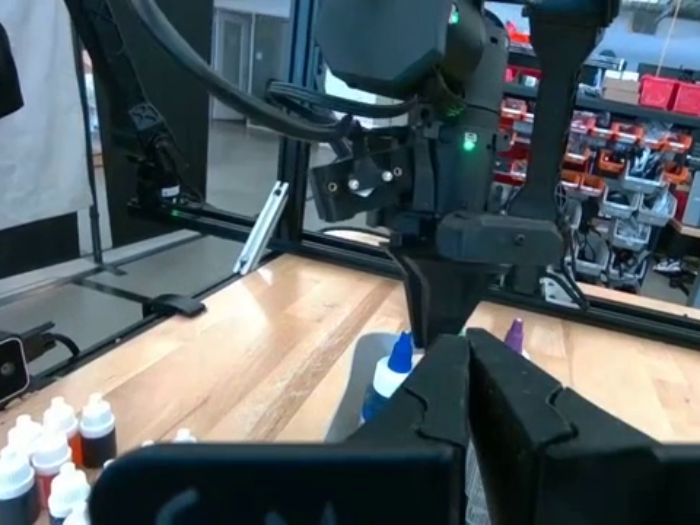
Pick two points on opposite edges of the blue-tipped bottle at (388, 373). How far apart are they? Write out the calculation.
Physical size ~ 4.9 cm
Endpoints: (363, 405), (412, 345)
Size in the image = sqrt((412 - 363)**2 + (405 - 345)**2) = 77 px
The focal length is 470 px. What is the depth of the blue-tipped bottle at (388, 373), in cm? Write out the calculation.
Depth = focal length * physical size / size in the image = 470 * 4.9 / 77 = 29.9 cm
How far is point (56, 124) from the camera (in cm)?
209.7
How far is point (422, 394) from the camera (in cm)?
7.2
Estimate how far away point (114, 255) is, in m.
2.589
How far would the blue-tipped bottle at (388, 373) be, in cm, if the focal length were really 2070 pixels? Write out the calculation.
Depth = focal length * physical size / size in the image = 2070 * 4.9 / 77 = 131.7 cm
